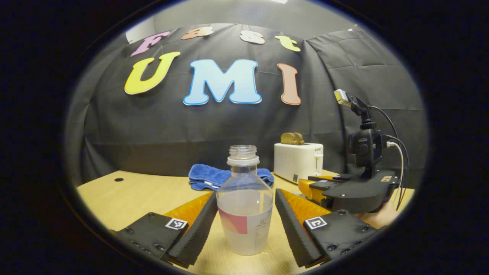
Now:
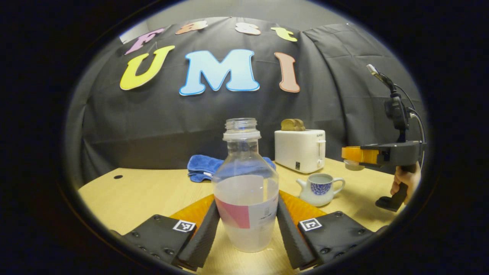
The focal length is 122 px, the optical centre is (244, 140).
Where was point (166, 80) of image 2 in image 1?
[170, 87]
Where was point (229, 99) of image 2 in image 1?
[232, 110]
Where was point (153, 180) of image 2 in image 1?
[154, 186]
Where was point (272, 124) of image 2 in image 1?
[272, 136]
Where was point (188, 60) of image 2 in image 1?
[192, 68]
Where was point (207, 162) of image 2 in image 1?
[208, 172]
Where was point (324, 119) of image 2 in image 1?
[323, 132]
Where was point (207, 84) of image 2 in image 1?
[211, 95]
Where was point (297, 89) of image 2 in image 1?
[298, 102]
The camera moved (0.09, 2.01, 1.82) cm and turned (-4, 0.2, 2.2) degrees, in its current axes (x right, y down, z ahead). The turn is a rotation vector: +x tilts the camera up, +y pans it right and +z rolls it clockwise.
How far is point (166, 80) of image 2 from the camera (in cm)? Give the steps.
Same point in image 1: (170, 87)
Lens distortion: too large to triangulate
Estimated depth ≈ 44.5 cm
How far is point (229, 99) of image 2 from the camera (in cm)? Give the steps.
Same point in image 1: (232, 110)
Lens distortion: too large to triangulate
Estimated depth ≈ 50.9 cm
